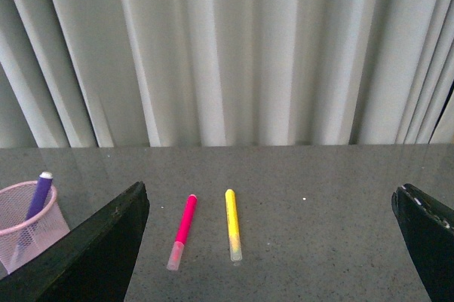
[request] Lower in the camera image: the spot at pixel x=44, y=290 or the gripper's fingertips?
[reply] the spot at pixel x=44, y=290
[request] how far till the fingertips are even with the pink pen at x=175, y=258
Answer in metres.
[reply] around 0.187 metres
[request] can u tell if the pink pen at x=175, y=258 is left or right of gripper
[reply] left
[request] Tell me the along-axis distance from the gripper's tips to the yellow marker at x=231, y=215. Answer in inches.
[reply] around 10.1 inches
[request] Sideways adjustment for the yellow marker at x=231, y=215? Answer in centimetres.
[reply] left by 2.4 centimetres
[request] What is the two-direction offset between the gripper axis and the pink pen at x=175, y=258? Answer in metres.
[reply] left by 0.099 metres and down by 0.295 metres
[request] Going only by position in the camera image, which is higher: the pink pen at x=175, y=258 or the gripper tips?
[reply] the gripper tips
